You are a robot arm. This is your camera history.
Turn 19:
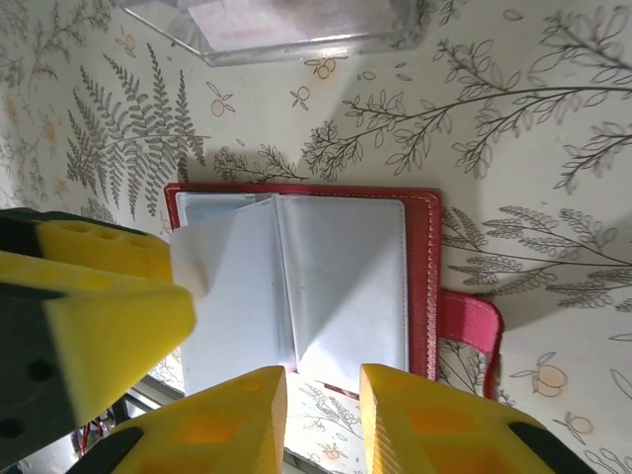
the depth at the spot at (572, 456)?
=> The camera's distance to the spot at (572, 456) comes out to 5.4 centimeters.
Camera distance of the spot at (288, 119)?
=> The spot at (288, 119) is at a depth of 17.1 centimeters.
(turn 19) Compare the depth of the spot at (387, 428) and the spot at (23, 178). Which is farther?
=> In terms of distance to the camera, between the spot at (387, 428) and the spot at (23, 178) the larger belongs to the spot at (23, 178).
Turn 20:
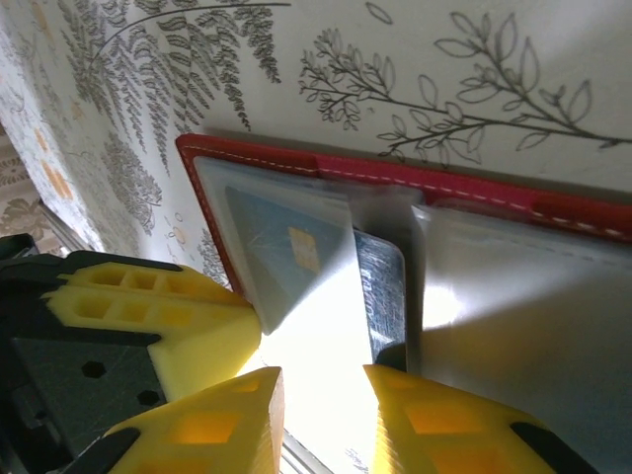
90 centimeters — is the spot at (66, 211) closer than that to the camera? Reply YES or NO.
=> YES
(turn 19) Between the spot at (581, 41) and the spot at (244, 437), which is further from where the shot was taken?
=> Looking at the spot at (244, 437) and the spot at (581, 41), the one further back is the spot at (581, 41).
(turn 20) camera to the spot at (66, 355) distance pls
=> The camera's distance to the spot at (66, 355) comes out to 10.1 centimeters.
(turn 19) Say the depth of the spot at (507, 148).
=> Looking through the camera, the spot at (507, 148) is about 12.8 centimeters away.
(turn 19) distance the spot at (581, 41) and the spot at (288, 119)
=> distance from the spot at (581, 41) to the spot at (288, 119) is roughly 10.8 centimeters
